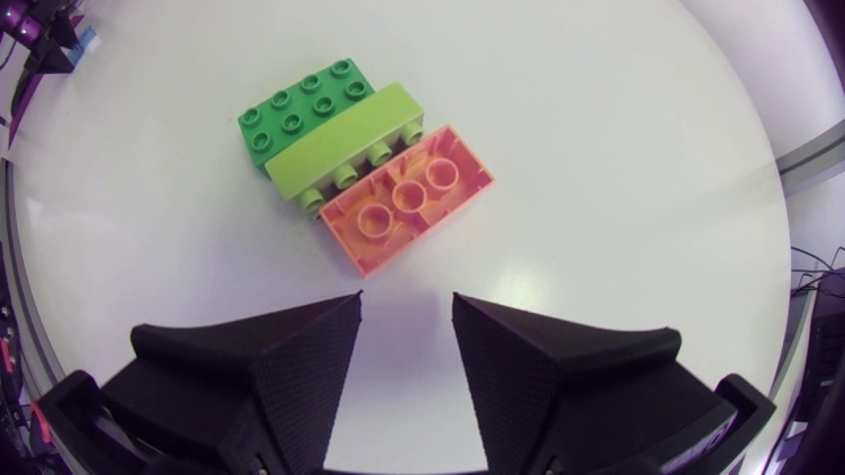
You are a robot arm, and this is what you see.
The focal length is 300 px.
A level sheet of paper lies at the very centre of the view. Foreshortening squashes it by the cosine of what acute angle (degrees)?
10 degrees
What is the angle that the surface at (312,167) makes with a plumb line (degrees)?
85 degrees
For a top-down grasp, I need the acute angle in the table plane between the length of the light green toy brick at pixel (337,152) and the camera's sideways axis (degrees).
37 degrees
